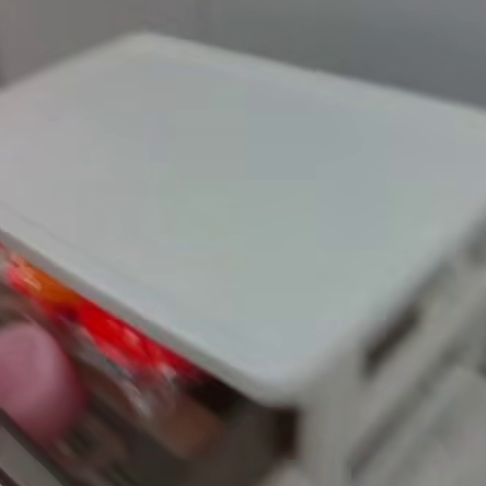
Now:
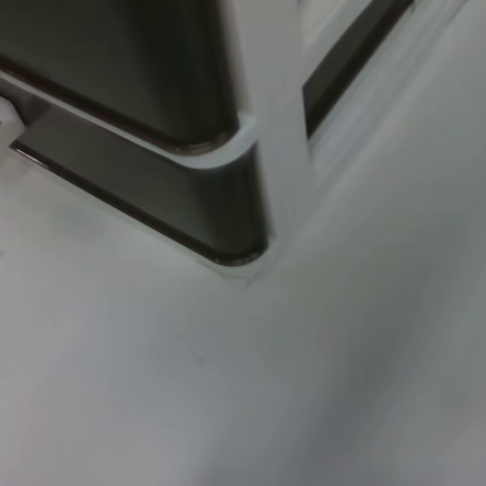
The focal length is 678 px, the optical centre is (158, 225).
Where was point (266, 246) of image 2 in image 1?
out of view
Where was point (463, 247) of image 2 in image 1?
out of view
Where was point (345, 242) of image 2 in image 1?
out of view
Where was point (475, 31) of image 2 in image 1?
[438, 476]
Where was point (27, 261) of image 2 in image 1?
out of view
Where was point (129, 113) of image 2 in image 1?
out of view
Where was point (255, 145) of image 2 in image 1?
out of view
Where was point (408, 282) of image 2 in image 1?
out of view
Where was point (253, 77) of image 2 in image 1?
out of view
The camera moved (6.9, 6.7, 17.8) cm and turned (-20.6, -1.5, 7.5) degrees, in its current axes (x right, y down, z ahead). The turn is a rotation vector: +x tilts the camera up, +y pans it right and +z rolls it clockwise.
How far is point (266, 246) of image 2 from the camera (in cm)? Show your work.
In image 1: out of view, so can't triangulate
Depth ~ 30.3 cm
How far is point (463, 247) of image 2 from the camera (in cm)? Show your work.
In image 1: out of view, so can't triangulate
Depth ~ 30.6 cm
